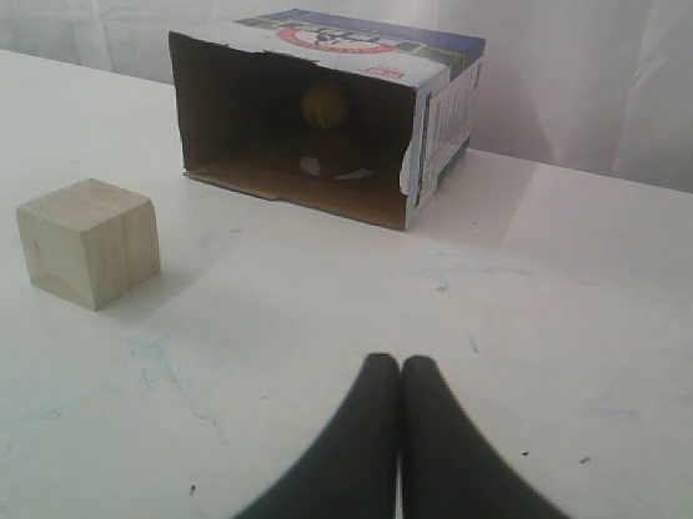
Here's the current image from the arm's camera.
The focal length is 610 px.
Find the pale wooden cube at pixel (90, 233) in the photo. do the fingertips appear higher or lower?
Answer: lower
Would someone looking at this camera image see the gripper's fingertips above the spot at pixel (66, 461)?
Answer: yes
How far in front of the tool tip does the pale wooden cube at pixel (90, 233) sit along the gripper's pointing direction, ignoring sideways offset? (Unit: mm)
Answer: 279
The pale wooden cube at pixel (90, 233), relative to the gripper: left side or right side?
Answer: left
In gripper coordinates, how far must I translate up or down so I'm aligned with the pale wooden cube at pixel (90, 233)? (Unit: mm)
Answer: 70 down
